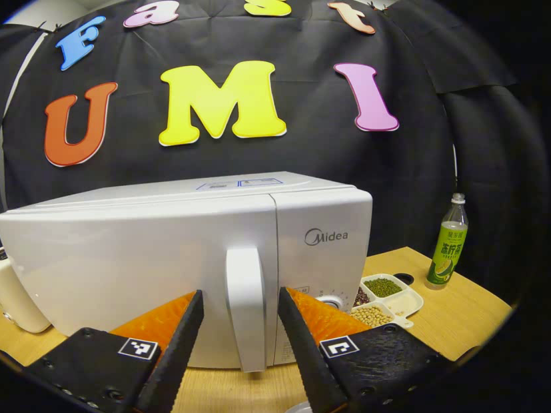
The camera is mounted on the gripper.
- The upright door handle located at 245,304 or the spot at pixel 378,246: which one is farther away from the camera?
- the spot at pixel 378,246
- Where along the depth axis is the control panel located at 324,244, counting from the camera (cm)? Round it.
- 14cm
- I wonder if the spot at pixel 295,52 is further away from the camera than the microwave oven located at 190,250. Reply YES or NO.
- YES
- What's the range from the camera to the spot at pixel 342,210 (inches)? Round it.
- 5in
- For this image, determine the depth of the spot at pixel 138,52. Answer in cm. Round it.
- 39cm
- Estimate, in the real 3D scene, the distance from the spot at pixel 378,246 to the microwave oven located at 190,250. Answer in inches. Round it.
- 25in
